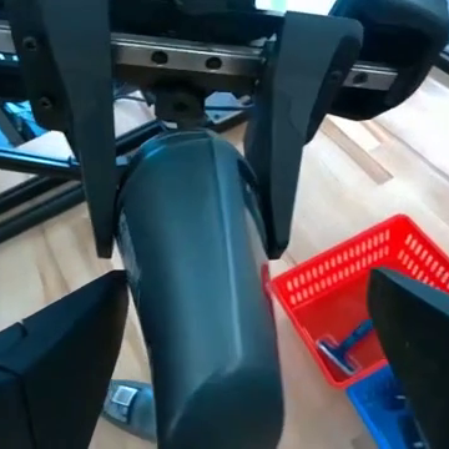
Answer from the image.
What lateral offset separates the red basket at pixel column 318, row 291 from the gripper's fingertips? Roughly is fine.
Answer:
9 centimetres to the right
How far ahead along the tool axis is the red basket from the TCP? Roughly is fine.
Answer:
approximately 27 centimetres
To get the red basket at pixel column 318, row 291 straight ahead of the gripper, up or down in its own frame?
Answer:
down
